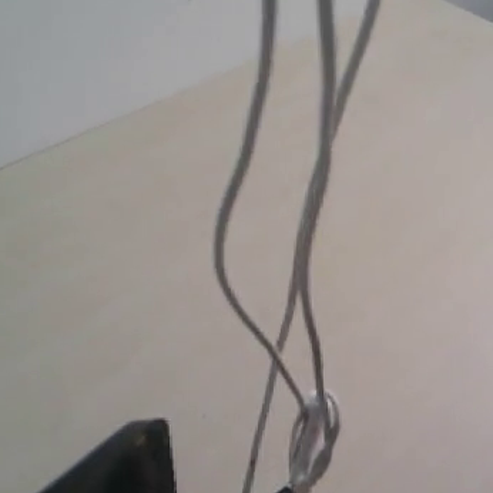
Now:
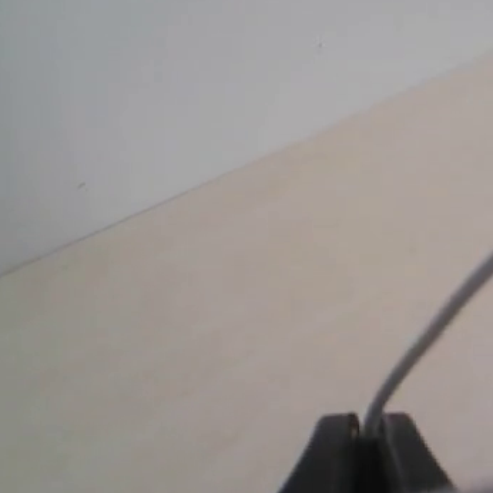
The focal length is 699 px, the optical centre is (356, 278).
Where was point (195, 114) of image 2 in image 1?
[60, 60]
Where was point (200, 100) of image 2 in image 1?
[64, 45]
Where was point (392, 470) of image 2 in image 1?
on the gripper
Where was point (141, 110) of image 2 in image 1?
[1, 54]
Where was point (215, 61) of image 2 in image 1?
[78, 6]
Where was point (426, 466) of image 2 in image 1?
on the gripper
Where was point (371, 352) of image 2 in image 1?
[248, 286]
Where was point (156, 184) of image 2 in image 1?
[22, 132]
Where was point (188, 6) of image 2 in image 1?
out of view
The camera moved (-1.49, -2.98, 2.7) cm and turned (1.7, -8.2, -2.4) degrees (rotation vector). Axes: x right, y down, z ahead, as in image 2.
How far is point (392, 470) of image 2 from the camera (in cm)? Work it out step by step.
Match in image 1: it moves with the camera, so can't triangulate
Estimated depth ≈ 9.4 cm
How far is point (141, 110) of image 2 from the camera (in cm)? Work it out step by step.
Match in image 1: (1, 54)
Lens distortion: too large to triangulate
Estimated depth ≈ 47.9 cm
